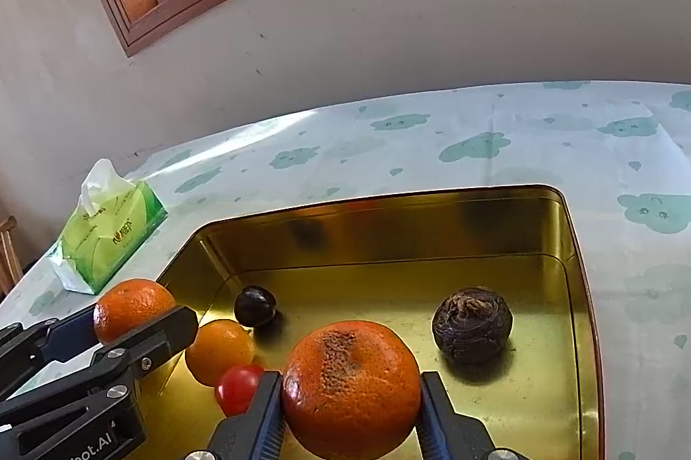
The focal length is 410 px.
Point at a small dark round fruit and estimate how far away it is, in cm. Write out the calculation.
Pixel: (255, 306)
Endpoints: (233, 307), (276, 307)
Span in pixels = 276 - 233 = 43 px
Physical span ≈ 2.7 cm
Distance = focal length · physical span / span in pixels = 410 · 2.7 / 43 = 25.7 cm
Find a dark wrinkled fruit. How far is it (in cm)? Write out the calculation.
Pixel: (473, 324)
Endpoints: (464, 288), (481, 368)
Span in pixels = √((481 - 464)² + (368 - 288)²) = 82 px
Physical span ≈ 3.8 cm
Distance = focal length · physical span / span in pixels = 410 · 3.8 / 82 = 19.0 cm
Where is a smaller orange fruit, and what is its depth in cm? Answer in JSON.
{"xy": [220, 350], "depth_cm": 20.8}
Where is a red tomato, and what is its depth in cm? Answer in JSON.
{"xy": [238, 389], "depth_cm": 18.7}
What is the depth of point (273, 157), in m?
0.465
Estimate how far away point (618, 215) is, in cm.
22.3
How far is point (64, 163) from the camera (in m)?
1.167
